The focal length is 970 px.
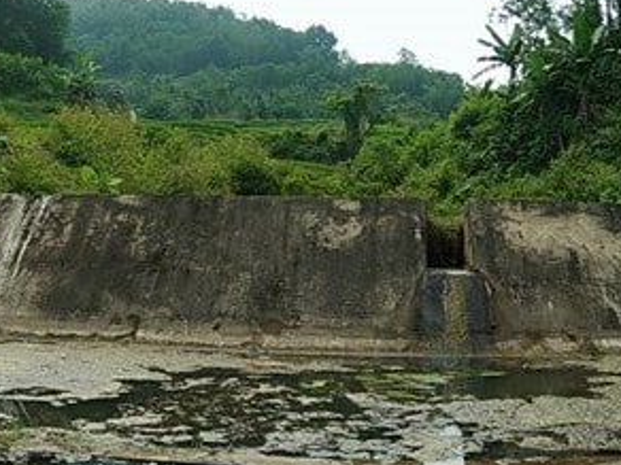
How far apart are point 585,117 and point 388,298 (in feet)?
40.3

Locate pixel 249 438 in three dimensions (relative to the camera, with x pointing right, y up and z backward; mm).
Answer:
(-336, -1157, -5453)

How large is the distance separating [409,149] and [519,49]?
388 cm

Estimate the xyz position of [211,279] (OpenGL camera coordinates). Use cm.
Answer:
(-95, -46, -953)

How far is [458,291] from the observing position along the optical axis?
9034mm

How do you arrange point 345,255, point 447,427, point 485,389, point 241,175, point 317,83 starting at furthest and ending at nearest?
point 317,83
point 241,175
point 345,255
point 485,389
point 447,427

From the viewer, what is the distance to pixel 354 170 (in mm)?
22725

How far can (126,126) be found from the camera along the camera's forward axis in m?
16.7

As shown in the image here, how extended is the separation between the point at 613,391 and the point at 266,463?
2.96m

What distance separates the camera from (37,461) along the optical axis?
4.95 meters

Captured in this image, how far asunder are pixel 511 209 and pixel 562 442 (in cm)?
471

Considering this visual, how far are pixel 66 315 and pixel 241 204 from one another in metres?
2.03

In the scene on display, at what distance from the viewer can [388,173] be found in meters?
21.9

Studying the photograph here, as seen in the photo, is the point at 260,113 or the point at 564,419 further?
the point at 260,113

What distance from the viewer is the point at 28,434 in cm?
542

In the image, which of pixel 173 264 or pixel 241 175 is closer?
pixel 173 264

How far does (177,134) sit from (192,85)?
127 ft

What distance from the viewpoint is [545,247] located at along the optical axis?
9445 millimetres

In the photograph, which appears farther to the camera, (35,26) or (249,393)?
(35,26)

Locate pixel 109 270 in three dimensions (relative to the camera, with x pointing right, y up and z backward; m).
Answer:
(-1.96, -0.38, -9.77)

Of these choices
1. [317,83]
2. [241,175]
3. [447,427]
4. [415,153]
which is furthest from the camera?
[317,83]

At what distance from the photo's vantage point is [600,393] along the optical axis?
667 cm

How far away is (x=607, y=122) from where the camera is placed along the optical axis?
63.4 ft
